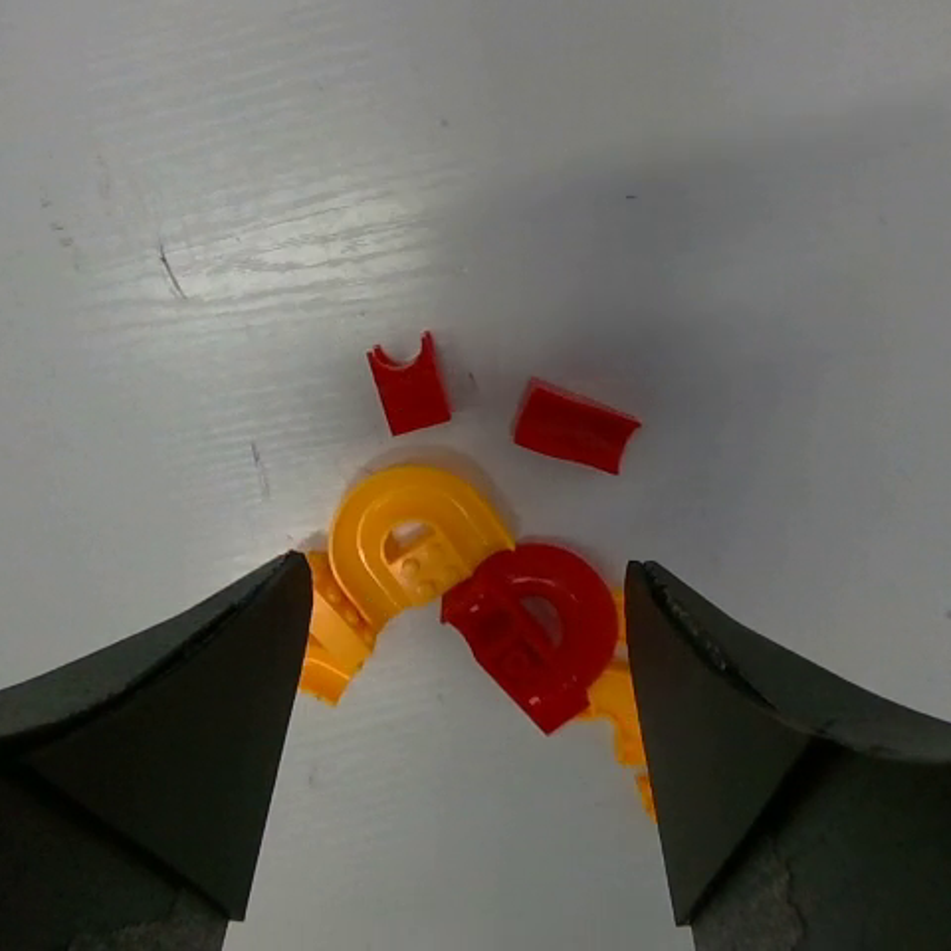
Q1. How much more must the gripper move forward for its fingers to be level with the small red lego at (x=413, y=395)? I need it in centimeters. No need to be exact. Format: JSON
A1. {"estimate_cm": 7}

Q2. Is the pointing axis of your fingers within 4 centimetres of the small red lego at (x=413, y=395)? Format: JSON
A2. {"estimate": true}

